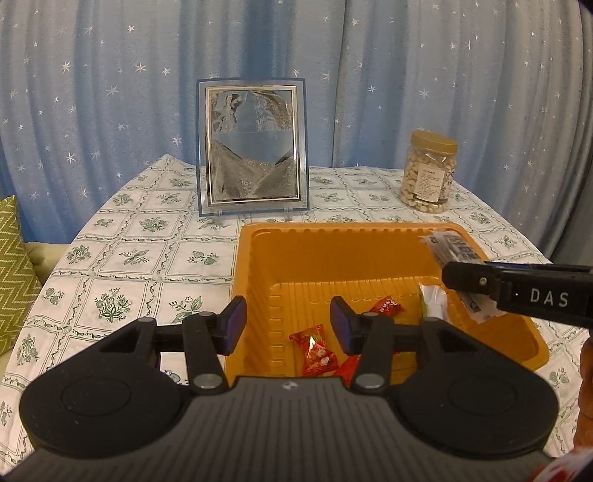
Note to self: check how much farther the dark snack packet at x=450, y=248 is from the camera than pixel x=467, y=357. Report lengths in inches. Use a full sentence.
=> Compared with pixel x=467, y=357, the dark snack packet at x=450, y=248 is farther from the lens by 4.9 inches.
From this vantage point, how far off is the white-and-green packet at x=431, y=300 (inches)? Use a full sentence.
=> The white-and-green packet at x=431, y=300 lies at roughly 10.2 inches from the camera.
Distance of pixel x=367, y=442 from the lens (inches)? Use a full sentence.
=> Pixel x=367, y=442 has a depth from the camera of 1.6 inches.
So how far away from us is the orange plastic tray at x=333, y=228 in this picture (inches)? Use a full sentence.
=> The distance from the camera to the orange plastic tray at x=333, y=228 is 11.6 inches.
